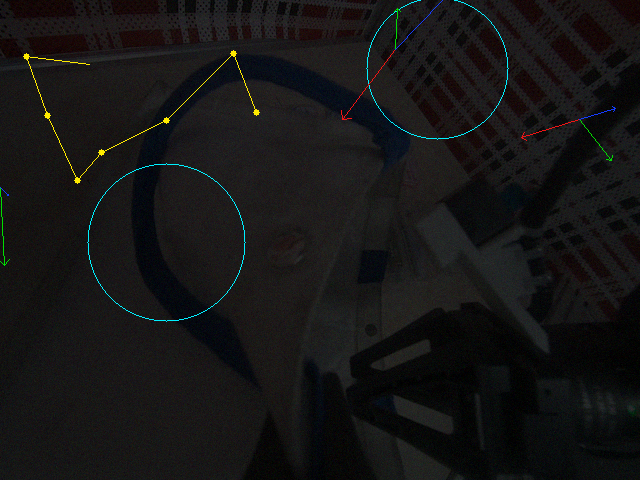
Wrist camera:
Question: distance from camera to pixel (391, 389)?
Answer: 16.3 cm

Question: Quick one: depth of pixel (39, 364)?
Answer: 23.6 cm

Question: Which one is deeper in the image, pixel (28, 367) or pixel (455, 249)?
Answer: pixel (28, 367)

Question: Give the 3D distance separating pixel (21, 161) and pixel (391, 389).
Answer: 44.9 cm

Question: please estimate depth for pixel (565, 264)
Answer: 66.6 cm

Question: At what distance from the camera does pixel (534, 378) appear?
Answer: 12.3 cm

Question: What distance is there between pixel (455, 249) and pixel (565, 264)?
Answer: 72.9 cm

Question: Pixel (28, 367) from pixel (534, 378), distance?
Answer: 38.3 cm

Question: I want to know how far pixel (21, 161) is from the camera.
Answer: 29.3 cm

